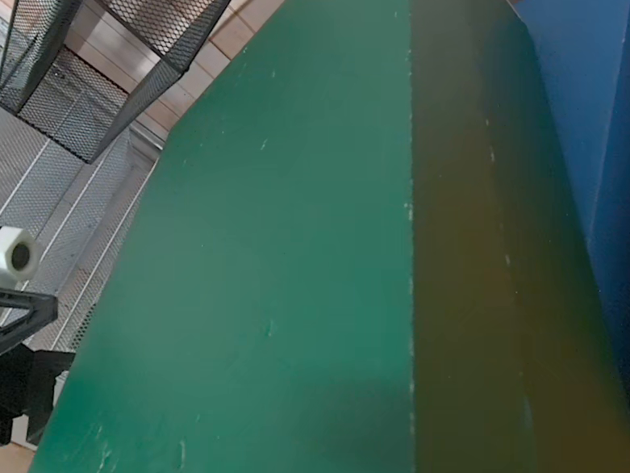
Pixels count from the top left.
> Which is more close to camera, pixel <39, 123> or pixel <162, 470>?
pixel <162, 470>
> I want to know how far pixel <435, 450> is from the camera. [centimeters] Just the number.
10.3
> I want to know how far pixel <234, 424> is from the camera. [centimeters] Just the number.
14.9
> How far into the scene is pixel <87, 427>, counting from the camera (centimeters)? Just the number.
23.9
> Give me the range from the camera to pixel <342, 50>. [centimeters] Just the number.
23.0
> What depth would a depth sensor at the camera report for pixel <460, 198> (centimeters)? Just the number.
16.2
> For the log: distance between pixel <162, 470> and pixel <87, 427> (centimeters)? Just the number.
9.1
